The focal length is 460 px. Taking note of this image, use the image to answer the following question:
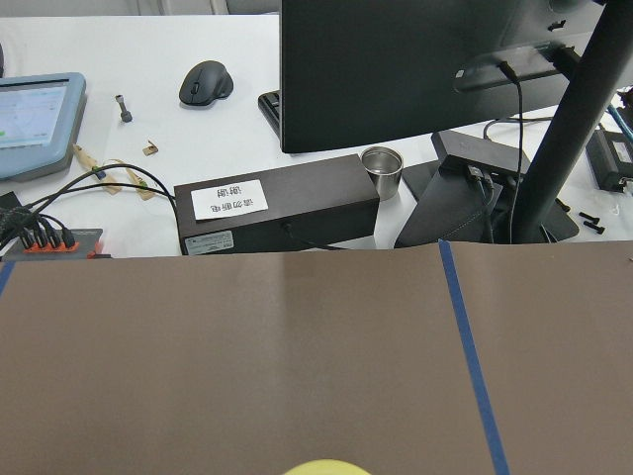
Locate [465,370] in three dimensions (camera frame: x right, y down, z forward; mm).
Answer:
(116, 106, 360)

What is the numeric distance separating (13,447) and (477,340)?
0.354 m

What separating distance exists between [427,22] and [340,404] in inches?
12.50

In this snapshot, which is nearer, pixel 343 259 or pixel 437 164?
pixel 343 259

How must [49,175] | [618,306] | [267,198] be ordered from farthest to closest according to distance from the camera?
[49,175]
[267,198]
[618,306]

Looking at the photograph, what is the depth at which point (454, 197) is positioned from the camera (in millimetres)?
564

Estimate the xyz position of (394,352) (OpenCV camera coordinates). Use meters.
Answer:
(0.061, 0.094, 0.368)

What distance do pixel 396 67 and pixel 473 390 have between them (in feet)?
0.925

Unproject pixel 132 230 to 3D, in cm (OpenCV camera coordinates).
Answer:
(-23.3, -0.7, 57.3)

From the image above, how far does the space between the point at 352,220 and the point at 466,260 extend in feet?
0.512

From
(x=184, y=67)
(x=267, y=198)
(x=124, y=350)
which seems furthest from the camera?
(x=184, y=67)

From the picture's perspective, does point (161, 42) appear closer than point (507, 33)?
No

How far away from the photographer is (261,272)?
413mm

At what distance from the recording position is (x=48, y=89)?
70.3 cm

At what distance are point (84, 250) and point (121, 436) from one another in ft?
0.855

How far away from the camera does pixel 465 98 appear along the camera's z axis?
1.542 feet

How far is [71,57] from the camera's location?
81.6cm

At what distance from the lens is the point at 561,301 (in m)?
0.401

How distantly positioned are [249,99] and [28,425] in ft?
1.861

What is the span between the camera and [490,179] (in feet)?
1.889

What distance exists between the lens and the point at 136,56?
82.2 centimetres

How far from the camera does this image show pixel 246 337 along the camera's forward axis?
0.373m

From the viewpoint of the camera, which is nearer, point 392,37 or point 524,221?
point 392,37
